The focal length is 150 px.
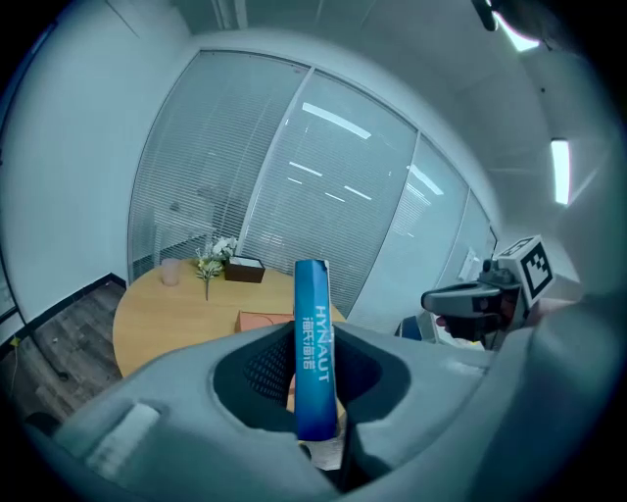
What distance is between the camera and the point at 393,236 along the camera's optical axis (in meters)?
1.253

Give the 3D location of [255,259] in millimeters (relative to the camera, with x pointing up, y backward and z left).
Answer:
(-60, -886, 355)

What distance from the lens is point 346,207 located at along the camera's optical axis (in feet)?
3.638

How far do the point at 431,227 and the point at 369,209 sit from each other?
0.840m

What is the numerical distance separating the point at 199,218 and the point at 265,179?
21.85 inches

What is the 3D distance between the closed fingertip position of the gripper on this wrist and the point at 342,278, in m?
1.205

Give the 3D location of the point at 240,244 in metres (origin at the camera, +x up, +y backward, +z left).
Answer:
(0.036, -1.010, 0.519)

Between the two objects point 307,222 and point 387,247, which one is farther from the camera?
point 387,247

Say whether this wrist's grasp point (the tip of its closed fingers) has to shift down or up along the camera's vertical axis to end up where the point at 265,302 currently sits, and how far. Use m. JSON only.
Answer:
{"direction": "down", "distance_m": 0.204}

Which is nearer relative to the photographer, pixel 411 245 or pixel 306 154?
pixel 306 154

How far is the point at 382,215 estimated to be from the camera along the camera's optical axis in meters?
1.185

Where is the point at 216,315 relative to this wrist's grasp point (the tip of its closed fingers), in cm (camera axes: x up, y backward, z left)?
(-19.3, -36.2, 36.8)

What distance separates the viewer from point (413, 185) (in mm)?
1171

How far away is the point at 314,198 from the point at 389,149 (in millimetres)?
800

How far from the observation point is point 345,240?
46.50 inches

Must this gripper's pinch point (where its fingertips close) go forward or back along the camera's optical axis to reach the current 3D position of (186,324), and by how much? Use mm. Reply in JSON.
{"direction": "forward", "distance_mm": 261}

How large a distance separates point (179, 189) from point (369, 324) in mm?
2161

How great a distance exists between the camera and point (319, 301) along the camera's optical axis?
84 mm

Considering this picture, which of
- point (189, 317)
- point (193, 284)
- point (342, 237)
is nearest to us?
point (189, 317)

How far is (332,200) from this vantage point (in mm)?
1077

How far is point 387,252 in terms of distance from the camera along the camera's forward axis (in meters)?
1.283

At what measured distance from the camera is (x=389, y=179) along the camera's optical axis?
1.112 meters

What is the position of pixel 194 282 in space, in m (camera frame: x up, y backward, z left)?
(-0.153, -0.569, 0.542)

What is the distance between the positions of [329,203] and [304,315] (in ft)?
3.537

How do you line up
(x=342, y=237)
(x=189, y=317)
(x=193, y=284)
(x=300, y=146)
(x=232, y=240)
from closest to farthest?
(x=189, y=317) → (x=193, y=284) → (x=232, y=240) → (x=300, y=146) → (x=342, y=237)

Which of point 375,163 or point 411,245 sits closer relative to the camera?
point 375,163

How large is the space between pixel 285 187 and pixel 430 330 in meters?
1.952
